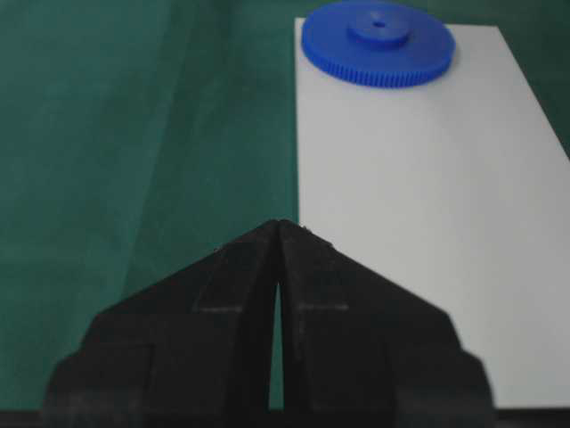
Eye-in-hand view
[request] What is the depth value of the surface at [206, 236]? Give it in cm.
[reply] 30.5
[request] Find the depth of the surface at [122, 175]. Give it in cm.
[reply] 33.9
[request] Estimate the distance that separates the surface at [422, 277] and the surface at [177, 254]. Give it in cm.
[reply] 12.2
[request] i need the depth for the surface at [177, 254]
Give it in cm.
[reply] 29.7
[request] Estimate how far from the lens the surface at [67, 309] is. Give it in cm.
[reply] 27.5
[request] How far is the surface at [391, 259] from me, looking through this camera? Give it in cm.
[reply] 27.6
